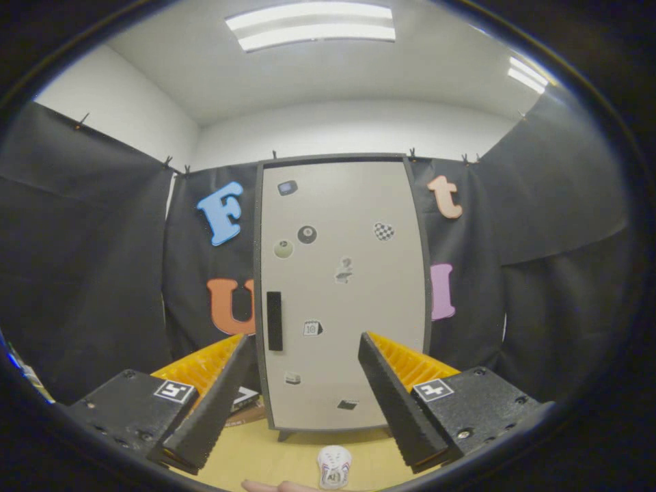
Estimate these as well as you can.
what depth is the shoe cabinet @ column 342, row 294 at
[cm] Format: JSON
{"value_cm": 45.3}

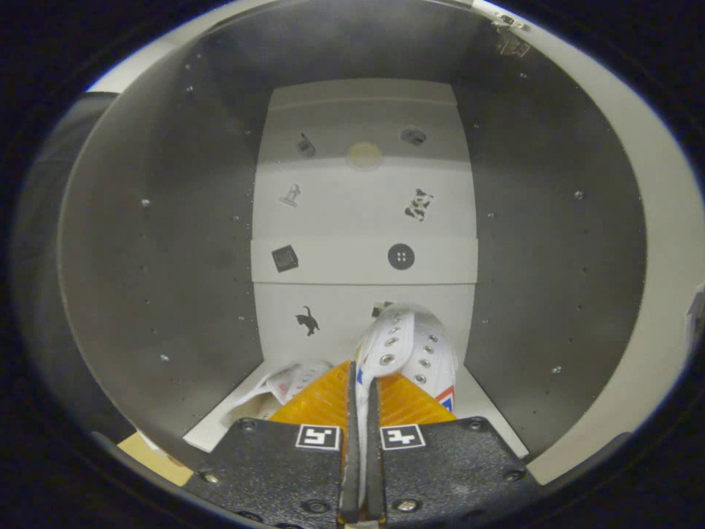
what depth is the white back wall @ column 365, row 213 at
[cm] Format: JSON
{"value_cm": 33.8}

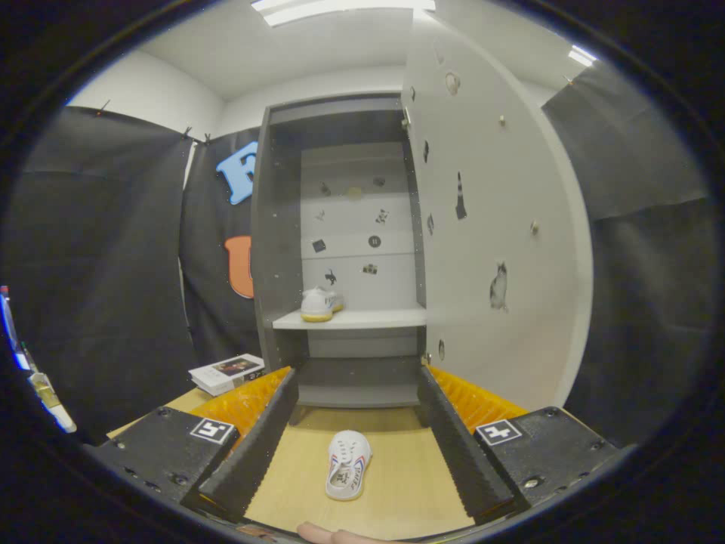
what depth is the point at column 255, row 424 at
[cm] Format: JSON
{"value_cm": 7.6}

